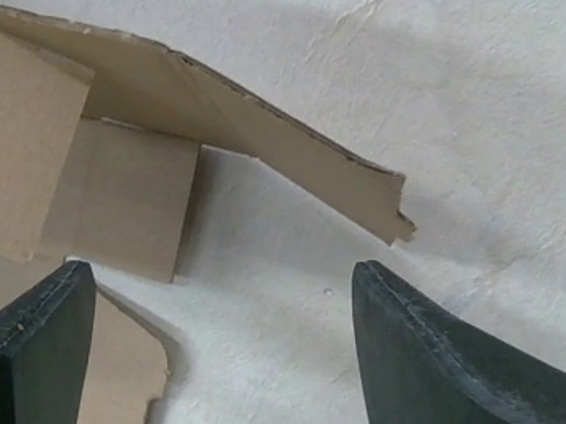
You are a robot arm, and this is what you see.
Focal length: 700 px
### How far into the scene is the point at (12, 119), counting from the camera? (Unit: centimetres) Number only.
14.7

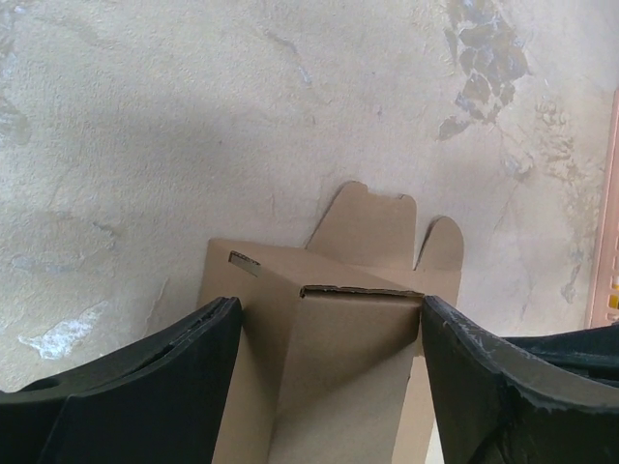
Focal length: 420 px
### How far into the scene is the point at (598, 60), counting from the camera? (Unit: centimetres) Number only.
36.9

